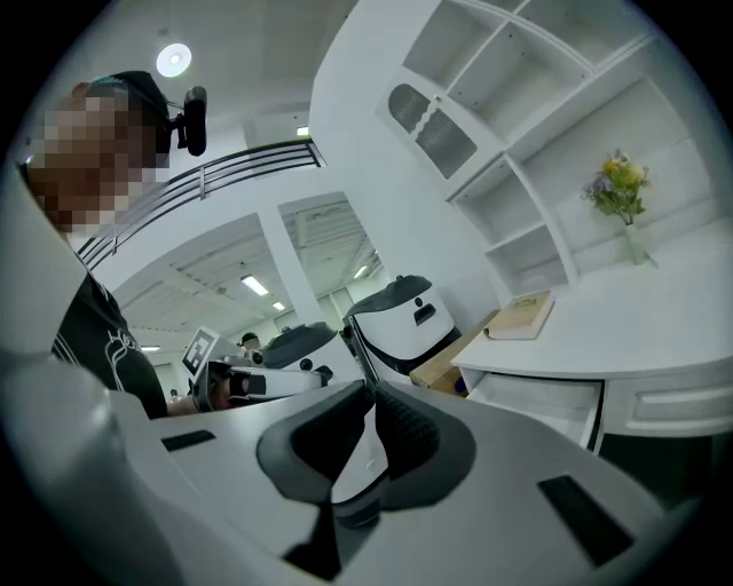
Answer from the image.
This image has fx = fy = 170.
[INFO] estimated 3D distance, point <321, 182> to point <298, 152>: 1.0 m
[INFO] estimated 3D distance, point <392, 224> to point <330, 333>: 1.1 m
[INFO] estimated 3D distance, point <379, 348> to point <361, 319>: 0.2 m
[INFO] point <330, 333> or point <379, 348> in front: point <330, 333>
